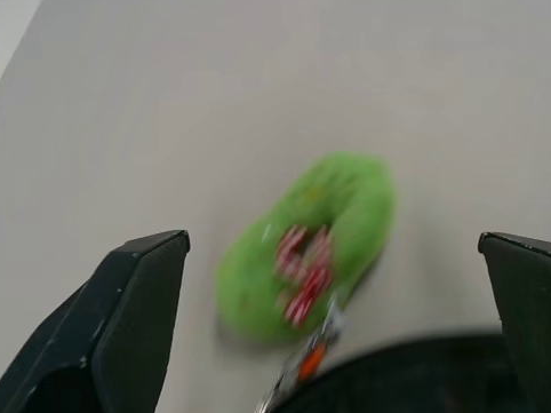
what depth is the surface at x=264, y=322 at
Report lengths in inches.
~6.4 in.
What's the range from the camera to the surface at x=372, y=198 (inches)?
~6.4 in.
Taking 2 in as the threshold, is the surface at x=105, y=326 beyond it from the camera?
Yep.
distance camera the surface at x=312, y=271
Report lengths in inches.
~6.3 in.
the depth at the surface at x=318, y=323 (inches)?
~6.2 in.
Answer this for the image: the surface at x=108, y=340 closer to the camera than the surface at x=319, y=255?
Yep.
